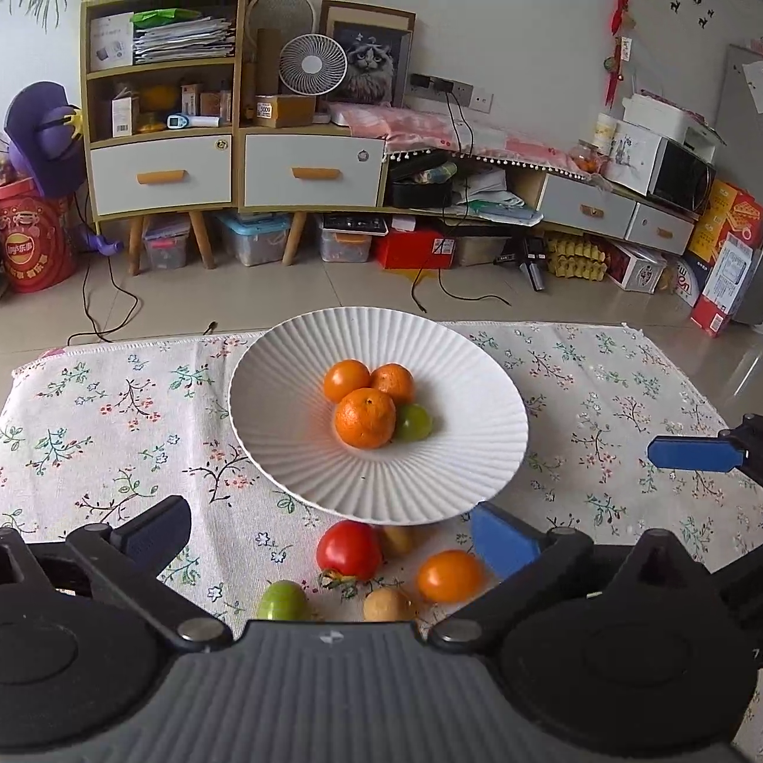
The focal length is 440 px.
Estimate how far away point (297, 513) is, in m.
0.27
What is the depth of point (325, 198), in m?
1.07
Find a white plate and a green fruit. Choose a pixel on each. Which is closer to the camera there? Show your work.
White plate: pixel (286, 458), depth: about 26.8 cm
Green fruit: pixel (284, 600), depth: about 20.8 cm
Comparison: 20.8 < 26.8
Answer: green fruit
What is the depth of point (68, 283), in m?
1.07
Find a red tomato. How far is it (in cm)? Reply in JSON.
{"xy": [348, 549], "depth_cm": 22.8}
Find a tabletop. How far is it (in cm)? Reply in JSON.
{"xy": [110, 423], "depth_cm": 31.1}
